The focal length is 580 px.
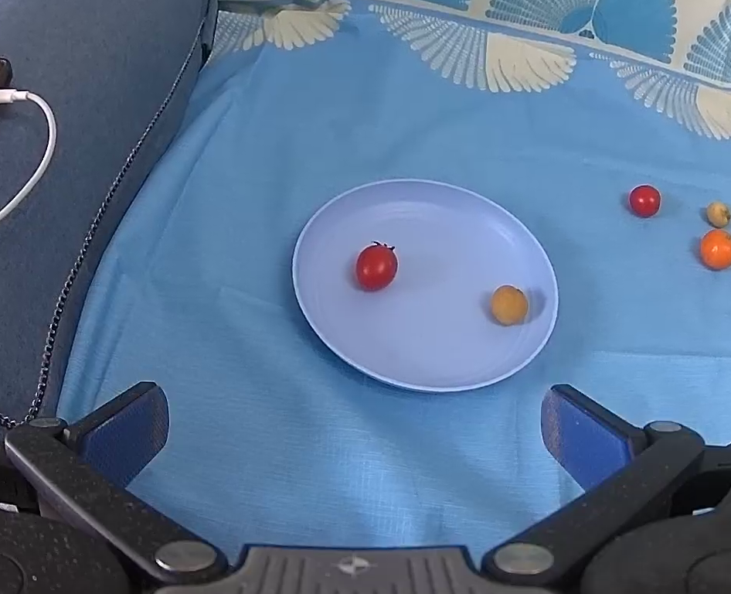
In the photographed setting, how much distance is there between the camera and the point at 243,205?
45.7cm

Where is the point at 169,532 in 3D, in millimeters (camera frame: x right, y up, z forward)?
(-25, -31, 68)

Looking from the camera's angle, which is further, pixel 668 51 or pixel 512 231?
pixel 668 51

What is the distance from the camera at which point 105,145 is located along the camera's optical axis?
398 millimetres

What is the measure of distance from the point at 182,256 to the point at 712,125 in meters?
0.637

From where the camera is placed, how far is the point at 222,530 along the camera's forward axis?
12.21 inches

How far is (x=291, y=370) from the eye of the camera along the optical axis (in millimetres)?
373

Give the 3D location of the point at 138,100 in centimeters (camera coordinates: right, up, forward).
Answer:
(-19.5, 16.5, 44.4)

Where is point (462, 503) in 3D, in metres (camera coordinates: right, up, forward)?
(0.059, -0.126, 0.331)

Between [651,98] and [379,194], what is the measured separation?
0.410m

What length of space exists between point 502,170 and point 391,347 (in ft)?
0.756

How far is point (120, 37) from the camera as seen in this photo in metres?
0.411

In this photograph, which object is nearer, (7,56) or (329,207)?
(7,56)

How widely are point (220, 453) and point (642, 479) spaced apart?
0.296 metres

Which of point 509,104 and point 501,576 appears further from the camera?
point 509,104

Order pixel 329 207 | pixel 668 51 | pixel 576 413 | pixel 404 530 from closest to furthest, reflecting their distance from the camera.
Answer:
pixel 576 413 < pixel 404 530 < pixel 329 207 < pixel 668 51

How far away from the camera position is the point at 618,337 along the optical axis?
42.1cm

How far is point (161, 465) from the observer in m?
0.326

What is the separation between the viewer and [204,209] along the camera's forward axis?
44.7 cm

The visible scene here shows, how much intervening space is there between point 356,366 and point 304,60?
0.385 meters

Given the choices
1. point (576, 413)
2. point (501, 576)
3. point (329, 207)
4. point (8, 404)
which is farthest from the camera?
point (329, 207)

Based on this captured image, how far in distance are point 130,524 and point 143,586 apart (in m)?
0.010

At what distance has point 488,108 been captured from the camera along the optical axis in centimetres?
57.9
